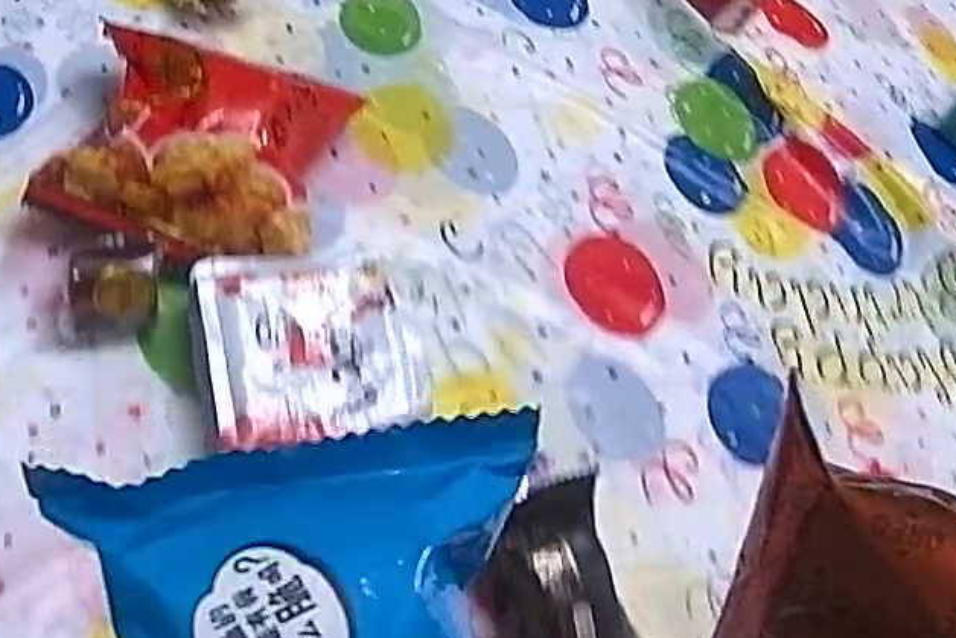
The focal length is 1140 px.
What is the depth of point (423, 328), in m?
0.410
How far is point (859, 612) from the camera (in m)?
0.162
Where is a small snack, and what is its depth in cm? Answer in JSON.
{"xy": [206, 148], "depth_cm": 36.6}
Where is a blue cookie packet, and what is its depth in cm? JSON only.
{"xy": [289, 623], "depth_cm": 13.6}
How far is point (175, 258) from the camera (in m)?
0.385
